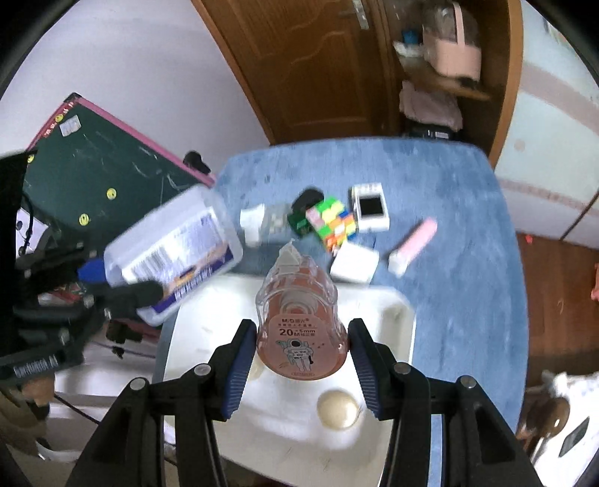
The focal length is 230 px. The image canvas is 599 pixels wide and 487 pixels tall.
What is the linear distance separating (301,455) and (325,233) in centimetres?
31.8

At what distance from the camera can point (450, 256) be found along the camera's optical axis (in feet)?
0.989

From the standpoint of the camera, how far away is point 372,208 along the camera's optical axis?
0.350 metres

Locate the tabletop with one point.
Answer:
[461,210]

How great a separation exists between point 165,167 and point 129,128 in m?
0.185

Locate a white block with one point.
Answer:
[354, 264]

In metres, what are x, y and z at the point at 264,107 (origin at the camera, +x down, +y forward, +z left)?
(-1.019, 1.237, 0.250)

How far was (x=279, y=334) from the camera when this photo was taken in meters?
0.101

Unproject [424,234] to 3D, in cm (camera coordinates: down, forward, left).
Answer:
(-4.4, 30.7, -18.0)

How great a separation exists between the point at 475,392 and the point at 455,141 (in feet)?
3.617

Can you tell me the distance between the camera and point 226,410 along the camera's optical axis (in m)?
0.066

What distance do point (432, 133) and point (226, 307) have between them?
3.350 ft

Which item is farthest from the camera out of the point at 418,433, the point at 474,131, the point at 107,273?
the point at 474,131

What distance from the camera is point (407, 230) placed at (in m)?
0.339

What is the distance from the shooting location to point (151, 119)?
0.629 m

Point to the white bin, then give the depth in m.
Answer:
[397, 311], 0.268 m

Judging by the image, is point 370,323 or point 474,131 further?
point 474,131

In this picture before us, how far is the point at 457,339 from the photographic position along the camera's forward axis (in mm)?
253

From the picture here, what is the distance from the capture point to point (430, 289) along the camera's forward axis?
0.963 ft

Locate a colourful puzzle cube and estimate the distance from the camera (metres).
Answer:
(331, 221), 0.327 metres

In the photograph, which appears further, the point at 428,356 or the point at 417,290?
the point at 417,290

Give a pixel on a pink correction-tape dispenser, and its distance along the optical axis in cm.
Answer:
(301, 318), 9.6 cm

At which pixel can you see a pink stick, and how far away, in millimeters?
(416,240), 307 millimeters
